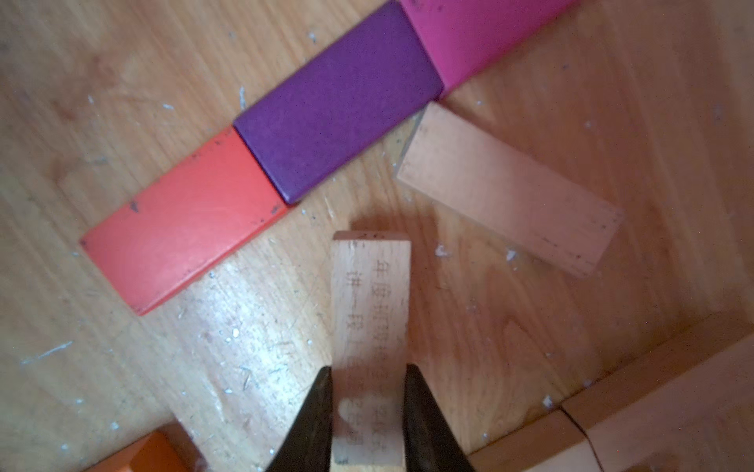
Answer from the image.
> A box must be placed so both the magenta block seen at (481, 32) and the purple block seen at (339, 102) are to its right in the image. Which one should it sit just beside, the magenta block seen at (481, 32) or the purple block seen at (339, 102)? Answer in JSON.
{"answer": "the purple block"}
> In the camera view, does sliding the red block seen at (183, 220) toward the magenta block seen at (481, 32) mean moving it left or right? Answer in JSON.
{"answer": "right"}
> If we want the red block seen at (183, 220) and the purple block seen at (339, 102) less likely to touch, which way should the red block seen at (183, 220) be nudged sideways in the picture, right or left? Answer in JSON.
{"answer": "left"}
